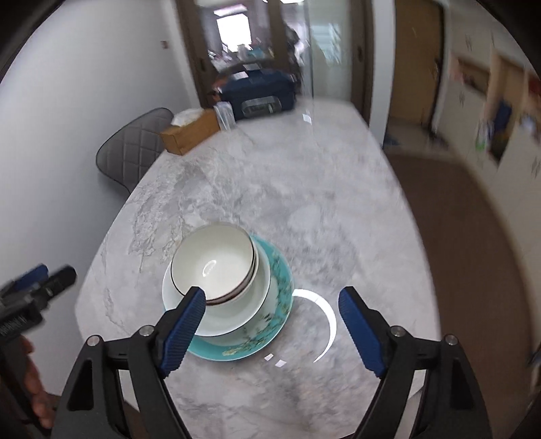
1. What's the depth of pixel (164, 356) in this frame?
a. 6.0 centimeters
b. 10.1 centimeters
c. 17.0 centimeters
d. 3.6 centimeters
a. 6.0 centimeters
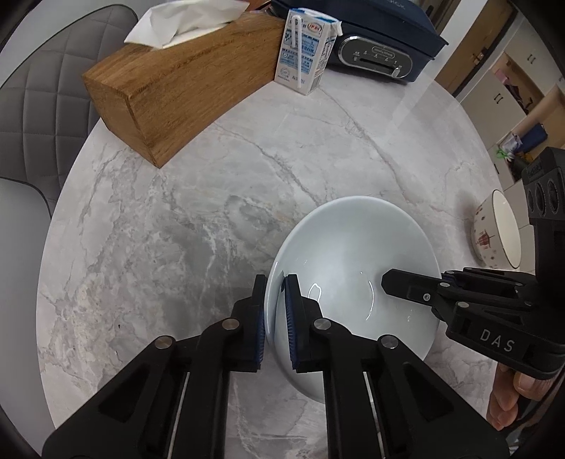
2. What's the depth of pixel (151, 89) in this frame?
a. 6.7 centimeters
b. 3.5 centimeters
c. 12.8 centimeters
c. 12.8 centimeters
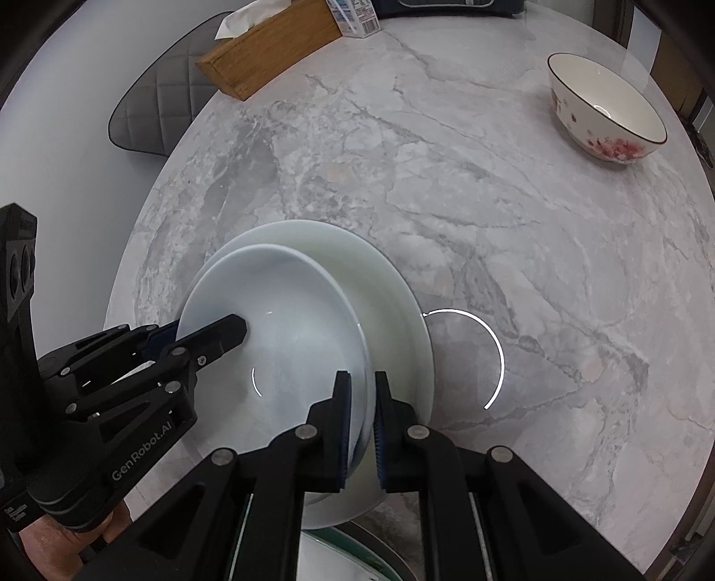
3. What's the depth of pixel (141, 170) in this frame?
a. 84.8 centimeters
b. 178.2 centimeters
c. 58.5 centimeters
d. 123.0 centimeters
c. 58.5 centimeters
